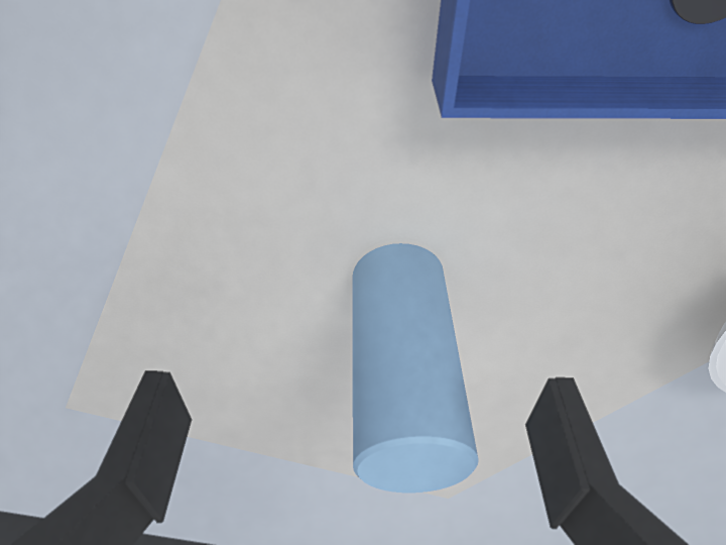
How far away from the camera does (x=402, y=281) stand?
0.175 meters

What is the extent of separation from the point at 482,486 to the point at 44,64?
14.20 inches

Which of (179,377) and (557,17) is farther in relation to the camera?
(179,377)

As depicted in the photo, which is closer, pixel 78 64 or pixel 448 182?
pixel 78 64

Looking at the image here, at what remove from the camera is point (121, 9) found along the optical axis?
131mm

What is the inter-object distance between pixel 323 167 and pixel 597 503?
0.122 metres

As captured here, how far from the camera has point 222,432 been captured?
0.975ft

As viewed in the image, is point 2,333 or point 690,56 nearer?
point 690,56

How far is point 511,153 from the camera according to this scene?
164 millimetres

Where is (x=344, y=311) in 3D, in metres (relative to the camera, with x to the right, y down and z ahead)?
(-0.008, 0.017, 0.219)

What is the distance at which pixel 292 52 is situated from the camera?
0.139 m

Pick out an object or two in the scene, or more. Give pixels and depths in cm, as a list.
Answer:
- cylinder (407,375): 14.8 cm

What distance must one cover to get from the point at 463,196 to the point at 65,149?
134 mm

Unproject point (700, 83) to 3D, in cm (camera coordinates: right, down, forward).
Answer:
(9.6, -5.4, 14.0)

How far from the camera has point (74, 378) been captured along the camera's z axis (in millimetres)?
255

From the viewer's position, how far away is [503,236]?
190mm

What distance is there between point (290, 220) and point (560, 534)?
16.56 inches

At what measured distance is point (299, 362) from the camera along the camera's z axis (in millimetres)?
247
